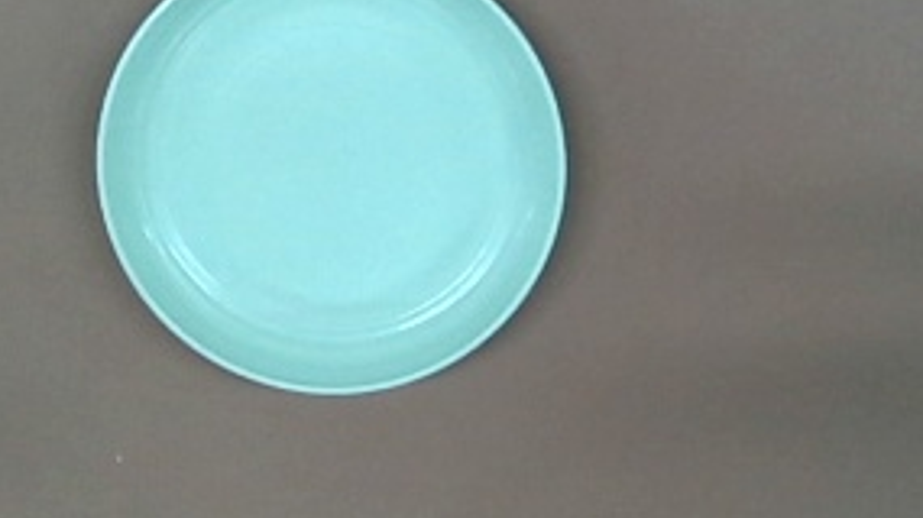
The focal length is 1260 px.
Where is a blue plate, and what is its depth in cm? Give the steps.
Position in the image: (328, 140)
Opposite edges: (98, 165), (565, 165)
Apparent span = 565 - 98 = 467 px
Physical span ≈ 19.9 cm
Depth = focal length × physical span / apparent span = 1260 × 19.9 / 467 = 53.7 cm
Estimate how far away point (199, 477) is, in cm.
59.0
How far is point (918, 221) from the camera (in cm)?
56.5
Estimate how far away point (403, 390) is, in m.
0.58
